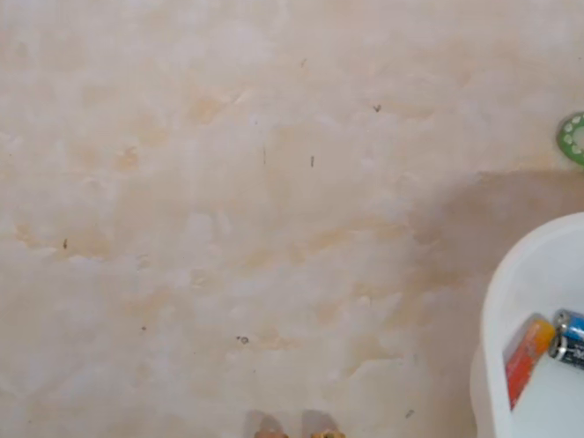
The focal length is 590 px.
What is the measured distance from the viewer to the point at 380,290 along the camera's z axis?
0.279 meters

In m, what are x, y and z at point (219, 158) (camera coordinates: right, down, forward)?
(-0.038, -0.030, 0.315)

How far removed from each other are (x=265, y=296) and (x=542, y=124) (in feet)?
0.566

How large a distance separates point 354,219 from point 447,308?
0.197 feet

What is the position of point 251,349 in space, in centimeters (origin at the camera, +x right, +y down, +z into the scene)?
(-1.8, 5.5, 26.5)

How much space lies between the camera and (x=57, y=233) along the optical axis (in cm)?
29.4

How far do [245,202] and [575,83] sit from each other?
0.193 meters

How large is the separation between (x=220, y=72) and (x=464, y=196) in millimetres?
150

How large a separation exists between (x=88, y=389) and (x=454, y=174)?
0.202m

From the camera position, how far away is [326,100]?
333 mm

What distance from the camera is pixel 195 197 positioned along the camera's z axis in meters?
0.304

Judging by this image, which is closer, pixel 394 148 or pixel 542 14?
pixel 394 148

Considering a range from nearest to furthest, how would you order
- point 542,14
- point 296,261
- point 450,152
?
1. point 296,261
2. point 450,152
3. point 542,14

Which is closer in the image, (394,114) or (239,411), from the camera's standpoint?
(239,411)

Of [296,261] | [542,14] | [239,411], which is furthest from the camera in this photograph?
[542,14]

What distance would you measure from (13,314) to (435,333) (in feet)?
0.643

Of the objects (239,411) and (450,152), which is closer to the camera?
(239,411)

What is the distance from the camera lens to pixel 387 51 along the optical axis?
34.9 cm

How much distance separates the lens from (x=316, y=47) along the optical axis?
352 mm

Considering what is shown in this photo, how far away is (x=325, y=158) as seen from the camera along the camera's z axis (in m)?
0.314

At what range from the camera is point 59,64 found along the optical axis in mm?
347

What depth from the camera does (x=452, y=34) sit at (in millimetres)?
354

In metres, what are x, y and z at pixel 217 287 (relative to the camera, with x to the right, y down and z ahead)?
(-0.036, 0.031, 0.279)
